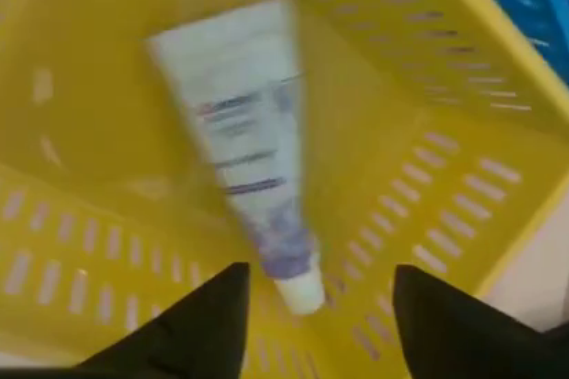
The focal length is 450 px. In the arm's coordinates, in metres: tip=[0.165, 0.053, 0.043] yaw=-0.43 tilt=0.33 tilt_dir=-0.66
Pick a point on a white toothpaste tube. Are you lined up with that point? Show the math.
White toothpaste tube: at (244, 132)
Where the gripper would land: (285, 216)
Gap right in the image ≈ -0.012 m
Gap up in the image ≈ 0.029 m
Image right, in the arm's axes = (cos(yaw), sin(yaw)) = (cos(-0.43), sin(-0.43)) = (0.909, -0.417)
Image up, in the arm's axes = (-sin(yaw), cos(yaw)) = (0.417, 0.909)
Move = gap right × image right + gap up × image up = -0.012 × (0.909, -0.417) + 0.029 × (0.417, 0.909) = (0.001, 0.031) m
Goal = tip + move = (0.165, 0.053) + (0.001, 0.031) = (0.166, 0.084) m
Length of the move = √(0.001² + 0.031²) = 0.031 m
Lined up (within 0.02 m)? 0.031 ≥ 0.02, so no
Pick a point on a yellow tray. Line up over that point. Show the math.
Yellow tray: at (473, 189)
Where the gripper would land: (285, 216)
Gap right in the image ≈ 0.058 m
Gap up in the image ≈ 0.007 m
Image right, in the arm's axes = (cos(yaw), sin(yaw)) = (cos(-0.43), sin(-0.43)) = (0.909, -0.417)
Image up, in the arm's axes = (-sin(yaw), cos(yaw)) = (0.417, 0.909)
Move = gap right × image right + gap up × image up = 0.058 × (0.909, -0.417) + 0.007 × (0.417, 0.909) = (0.056, -0.018) m
Goal = tip + move = (0.165, 0.053) + (0.056, -0.018) = (0.221, 0.035) m
Length of the move = √(0.056² + (-0.018)²) = 0.059 m
Lined up to begin with (within 0.02 m)? 0.059 ≥ 0.02, so no
